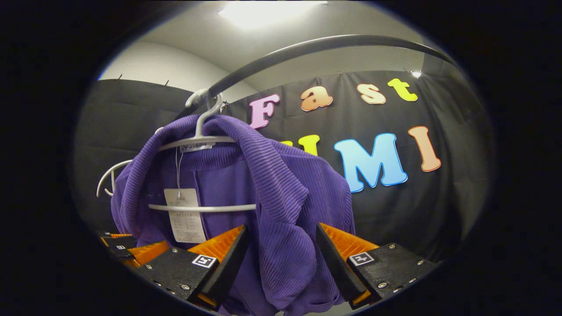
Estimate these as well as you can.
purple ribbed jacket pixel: (281,197)
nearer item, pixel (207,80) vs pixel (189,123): pixel (189,123)
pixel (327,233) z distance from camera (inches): 5
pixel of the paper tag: (184,215)
